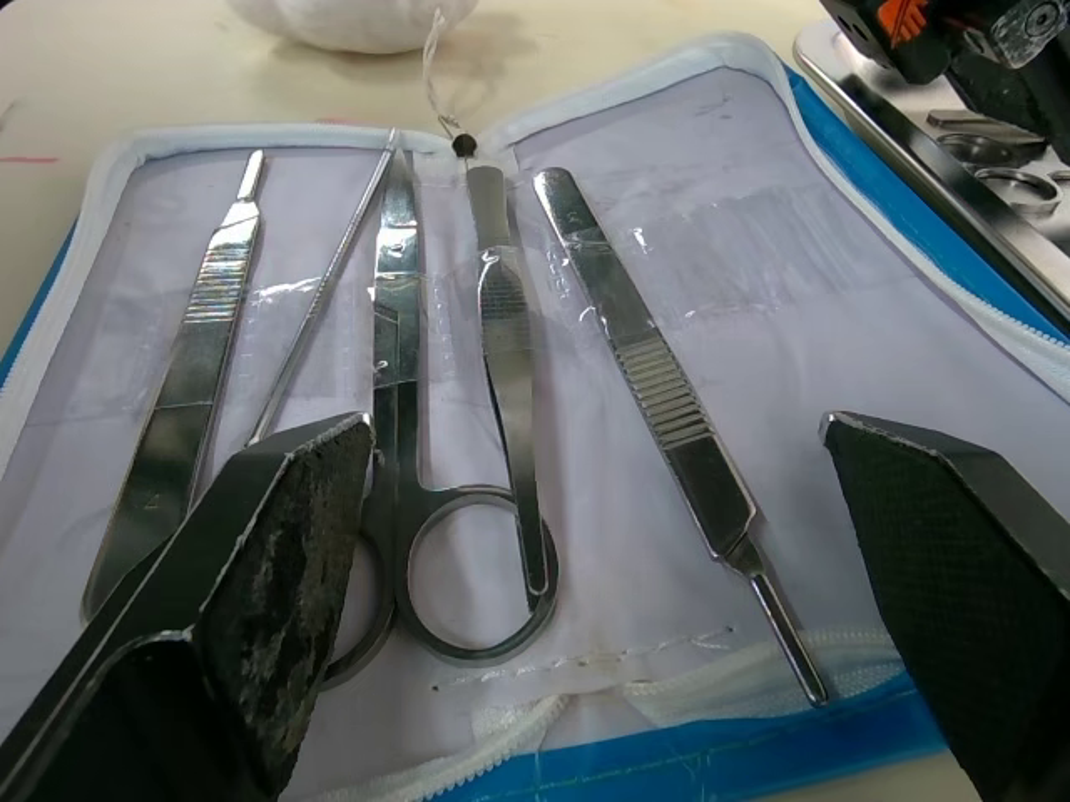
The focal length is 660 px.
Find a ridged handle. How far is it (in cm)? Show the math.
Position in the image: (659, 420)
Opposite edges: (658, 449), (711, 423)
Apparent size = √((711 - 658)² + (449 - 423)²) = 59 px
Real size ≈ 1.0 cm
Distance from the camera = focal length × real size / apparent size = 660 × 1.0 / 59 = 11.2 cm
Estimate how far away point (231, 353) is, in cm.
11.9
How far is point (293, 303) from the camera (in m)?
0.129
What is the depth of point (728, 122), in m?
0.162
